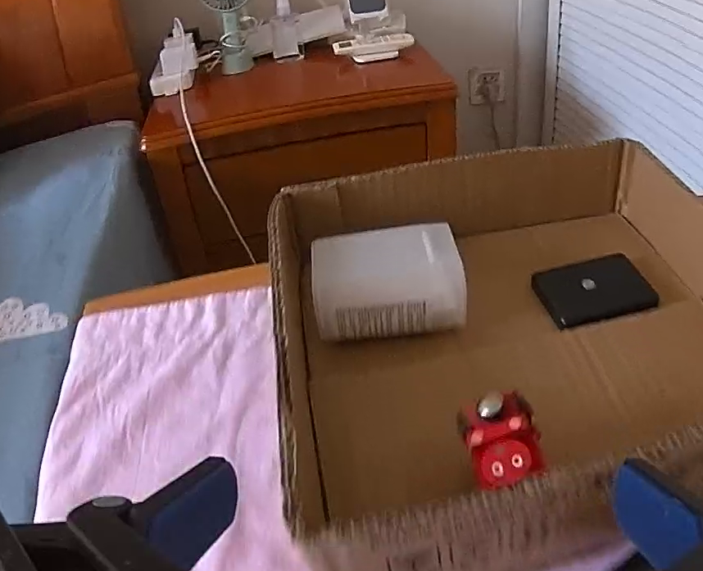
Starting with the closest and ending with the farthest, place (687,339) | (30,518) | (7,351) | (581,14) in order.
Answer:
(687,339)
(30,518)
(7,351)
(581,14)

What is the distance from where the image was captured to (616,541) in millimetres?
234

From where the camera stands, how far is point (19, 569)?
72mm

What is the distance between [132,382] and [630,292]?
1.018 feet

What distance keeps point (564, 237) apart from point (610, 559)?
23.5 centimetres

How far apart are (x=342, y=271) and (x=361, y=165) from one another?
2.035ft

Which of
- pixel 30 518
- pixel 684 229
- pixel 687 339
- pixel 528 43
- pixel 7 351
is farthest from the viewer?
pixel 528 43

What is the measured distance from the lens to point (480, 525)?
199 millimetres

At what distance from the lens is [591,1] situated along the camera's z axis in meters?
0.997

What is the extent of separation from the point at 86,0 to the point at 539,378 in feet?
3.054

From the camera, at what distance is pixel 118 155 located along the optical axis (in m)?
0.839

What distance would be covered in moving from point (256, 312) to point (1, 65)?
0.834 m

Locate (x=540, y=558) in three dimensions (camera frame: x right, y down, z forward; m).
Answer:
(0.076, 0.113, 0.226)

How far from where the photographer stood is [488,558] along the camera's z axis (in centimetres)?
21.6

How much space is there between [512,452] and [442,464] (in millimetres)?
61

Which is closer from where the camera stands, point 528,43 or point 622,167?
point 622,167

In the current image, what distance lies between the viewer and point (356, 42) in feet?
3.169

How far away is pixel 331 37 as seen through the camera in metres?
1.047

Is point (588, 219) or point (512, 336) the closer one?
point (512, 336)

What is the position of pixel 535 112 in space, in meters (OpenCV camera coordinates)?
(0.414, -0.403, 1.320)

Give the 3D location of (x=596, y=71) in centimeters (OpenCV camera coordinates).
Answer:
(45.8, -41.9, 105.6)

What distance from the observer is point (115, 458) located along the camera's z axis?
31.8 centimetres

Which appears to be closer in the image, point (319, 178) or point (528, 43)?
point (319, 178)
